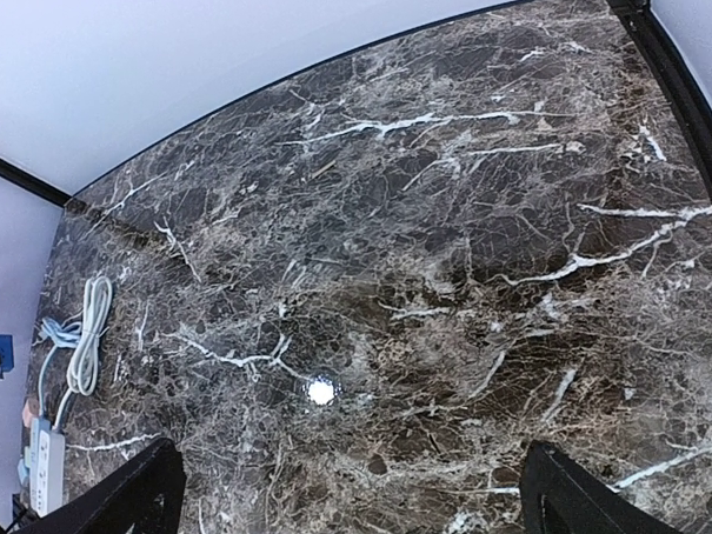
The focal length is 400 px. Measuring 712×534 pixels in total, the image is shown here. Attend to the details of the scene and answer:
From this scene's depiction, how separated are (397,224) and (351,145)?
0.373 feet

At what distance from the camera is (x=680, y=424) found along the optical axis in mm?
198

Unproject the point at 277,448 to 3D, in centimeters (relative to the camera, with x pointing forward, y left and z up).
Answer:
(33.3, 7.0, -16.3)

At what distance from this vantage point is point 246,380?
0.372 meters

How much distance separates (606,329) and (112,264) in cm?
65.7

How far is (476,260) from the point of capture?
0.309m

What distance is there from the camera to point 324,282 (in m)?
0.369

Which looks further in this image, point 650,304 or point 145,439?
point 145,439

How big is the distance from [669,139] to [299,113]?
40.2 cm

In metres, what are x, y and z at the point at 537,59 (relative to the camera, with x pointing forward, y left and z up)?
(0.340, -0.182, 0.207)

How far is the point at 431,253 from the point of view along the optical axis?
1.080 feet

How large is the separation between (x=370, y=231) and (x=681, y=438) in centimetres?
30.7

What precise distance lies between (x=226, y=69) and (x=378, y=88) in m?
0.246

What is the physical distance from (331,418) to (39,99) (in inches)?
28.28

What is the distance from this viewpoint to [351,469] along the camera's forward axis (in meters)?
0.297

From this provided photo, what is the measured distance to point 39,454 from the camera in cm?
48.5

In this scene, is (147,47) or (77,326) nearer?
(147,47)

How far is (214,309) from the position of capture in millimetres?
423

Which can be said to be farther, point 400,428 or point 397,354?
point 397,354

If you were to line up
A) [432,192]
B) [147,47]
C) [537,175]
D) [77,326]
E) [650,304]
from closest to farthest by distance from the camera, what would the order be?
[650,304]
[537,175]
[432,192]
[147,47]
[77,326]

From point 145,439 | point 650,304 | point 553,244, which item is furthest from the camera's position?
point 145,439

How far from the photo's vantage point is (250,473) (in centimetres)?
33.6

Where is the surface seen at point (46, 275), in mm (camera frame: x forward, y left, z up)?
(720, 692, -21)
